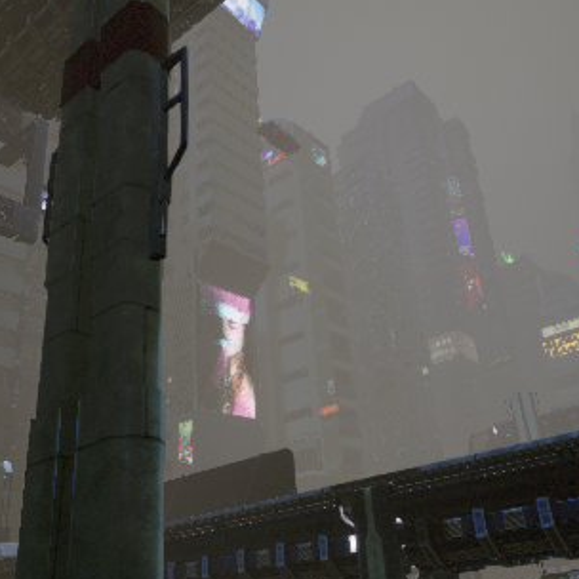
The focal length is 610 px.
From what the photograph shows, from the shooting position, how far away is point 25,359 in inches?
2034

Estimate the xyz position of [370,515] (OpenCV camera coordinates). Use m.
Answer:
(1.87, 5.11, 13.35)

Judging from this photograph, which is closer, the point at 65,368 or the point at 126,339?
the point at 126,339

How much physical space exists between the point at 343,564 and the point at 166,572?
5847mm

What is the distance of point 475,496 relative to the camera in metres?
11.7

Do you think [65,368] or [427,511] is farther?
[427,511]

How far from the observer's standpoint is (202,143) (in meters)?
74.2

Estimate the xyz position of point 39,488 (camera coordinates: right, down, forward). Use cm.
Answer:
(-314, 257, 807)

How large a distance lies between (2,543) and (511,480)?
3164 centimetres

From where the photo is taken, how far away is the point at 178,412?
6203 cm

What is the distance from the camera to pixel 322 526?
1395 centimetres

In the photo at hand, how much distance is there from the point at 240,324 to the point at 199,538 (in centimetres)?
5732

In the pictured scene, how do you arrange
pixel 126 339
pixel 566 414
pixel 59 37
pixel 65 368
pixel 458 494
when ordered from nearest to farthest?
1. pixel 126 339
2. pixel 65 368
3. pixel 458 494
4. pixel 59 37
5. pixel 566 414

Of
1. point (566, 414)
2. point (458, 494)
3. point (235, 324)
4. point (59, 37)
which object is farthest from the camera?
point (235, 324)

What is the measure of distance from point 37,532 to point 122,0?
8.40 m

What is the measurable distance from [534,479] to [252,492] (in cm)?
1440

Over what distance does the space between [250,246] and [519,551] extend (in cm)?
6180

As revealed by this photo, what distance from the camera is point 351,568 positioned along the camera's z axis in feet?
44.3

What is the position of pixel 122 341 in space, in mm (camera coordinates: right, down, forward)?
(-2053, 693, 7956)

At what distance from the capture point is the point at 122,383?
771 cm

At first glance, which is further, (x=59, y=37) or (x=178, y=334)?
(x=178, y=334)

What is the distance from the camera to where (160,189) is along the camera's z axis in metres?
8.84

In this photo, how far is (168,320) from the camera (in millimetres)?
67021
